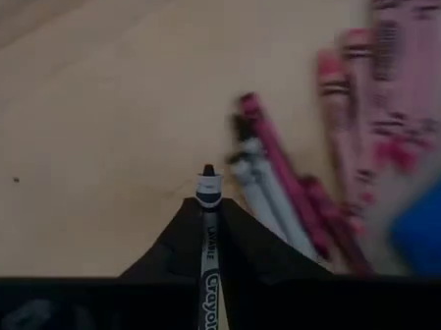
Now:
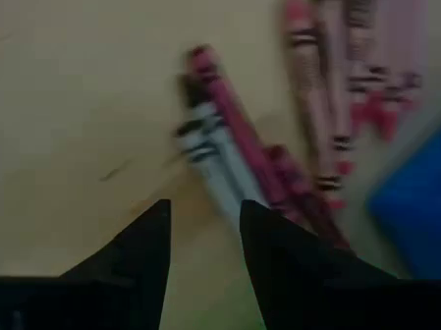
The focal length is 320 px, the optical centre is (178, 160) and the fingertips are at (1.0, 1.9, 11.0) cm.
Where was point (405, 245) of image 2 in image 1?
[422, 269]
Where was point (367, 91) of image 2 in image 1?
[390, 134]
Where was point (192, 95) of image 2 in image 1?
[241, 131]
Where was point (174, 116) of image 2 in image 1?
[226, 146]
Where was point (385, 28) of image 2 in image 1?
[406, 82]
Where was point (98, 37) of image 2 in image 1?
[169, 82]
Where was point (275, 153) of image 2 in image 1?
[308, 183]
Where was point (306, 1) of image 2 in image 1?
[340, 58]
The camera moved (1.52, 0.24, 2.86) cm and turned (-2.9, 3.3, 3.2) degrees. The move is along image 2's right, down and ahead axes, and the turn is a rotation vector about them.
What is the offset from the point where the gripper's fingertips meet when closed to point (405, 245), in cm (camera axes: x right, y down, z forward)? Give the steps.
In image 1: (422, 269)
Lens distortion: small, but the point shifts too little to triangulate reliably
Depth ≈ 13.4 cm
Right of the camera = (x - centre x) · depth / focal length = (405 - 178) · 13.4 / 320 = 9.5 cm
Down from the camera = (y - centre y) · depth / focal length = (245 - 160) · 13.4 / 320 = 3.6 cm
From the fingertips = (right, down, depth) - fingertips = (9.5, 3.6, 13.4) - (1.0, 1.9, 11.0) = (8.5, 1.7, 2.4) cm
Between the fingers? no
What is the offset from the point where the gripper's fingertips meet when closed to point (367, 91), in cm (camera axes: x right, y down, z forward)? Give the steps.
In image 1: (390, 134)
Lens distortion: small
Corrected for the turn = (390, 134) rotated by (2.9, -3.3, -3.2) degrees = (363, 108)
Shift in y = 108 - 91 = 17 px
Pixels from centre = 108 - 160 = -52 px
Depth = (focal length · move down - pixels from centre · move ahead) / shift = (320 · 0.24 - (-52) · 2.86) / 17 = (76.8 - (-148.72)) / 17 = 225.52 / 17 = 13.3 cm
Right of the camera = (x - centre x) · depth / focal length = (367 - 178) · 13.3 / 320 = 7.9 cm
Down from the camera = (y - centre y) · depth / focal length = (91 - 160) · 13.3 / 320 = -2.9 cm
From the fingertips = (right, down, depth) - fingertips = (7.9, -2.9, 13.3) - (1.0, 1.9, 11.0) = (6.9, -4.8, 2.3) cm
Between the fingers? no
